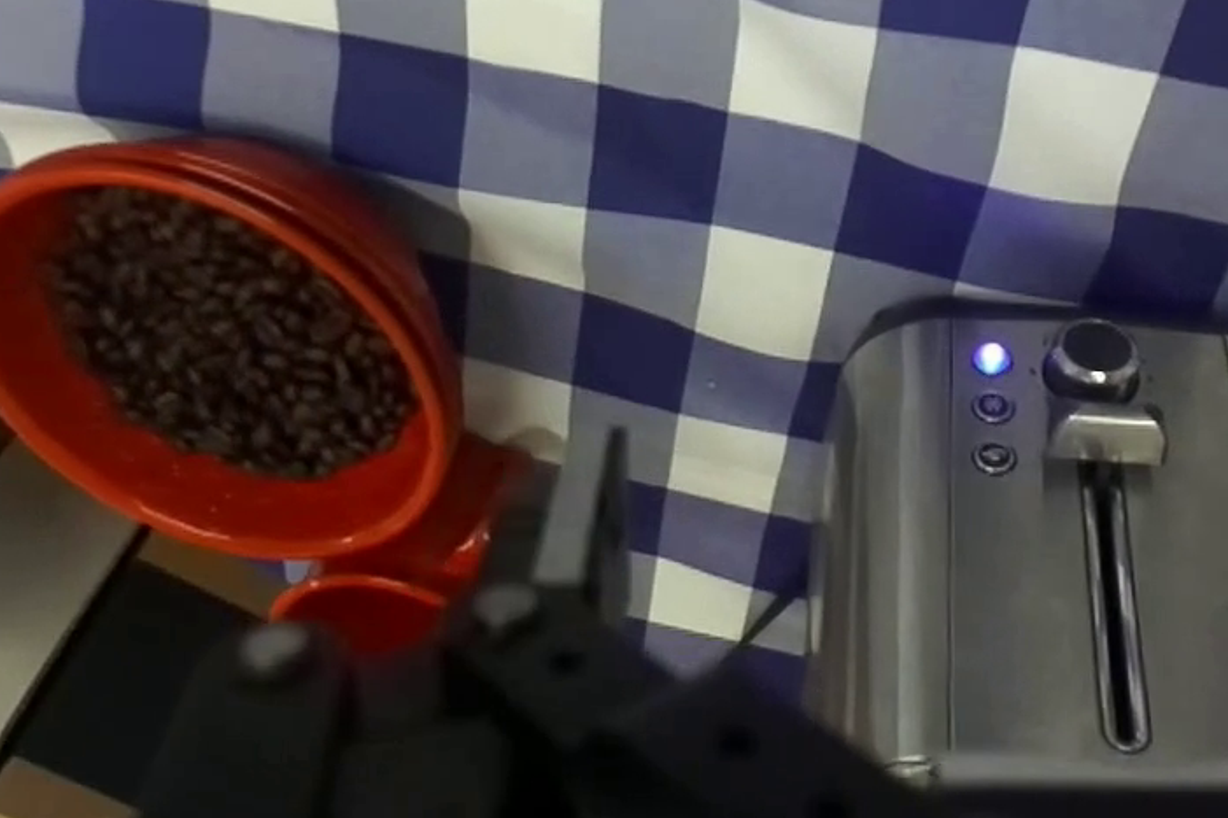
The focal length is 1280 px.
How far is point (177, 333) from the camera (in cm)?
42.9
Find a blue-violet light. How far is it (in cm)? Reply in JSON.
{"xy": [992, 358], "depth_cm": 37.8}
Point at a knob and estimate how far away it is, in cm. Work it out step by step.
Position in the image: (1095, 358)
Edges: (1045, 354), (1139, 366)
Apparent size = √((1139 - 1045)² + (366 - 354)²) = 95 px
Physical size ≈ 2.6 cm
Depth = focal length × physical size / apparent size = 1280 × 2.6 / 95 = 35.0 cm
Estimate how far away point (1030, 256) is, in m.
0.397
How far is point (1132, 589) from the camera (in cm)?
32.6
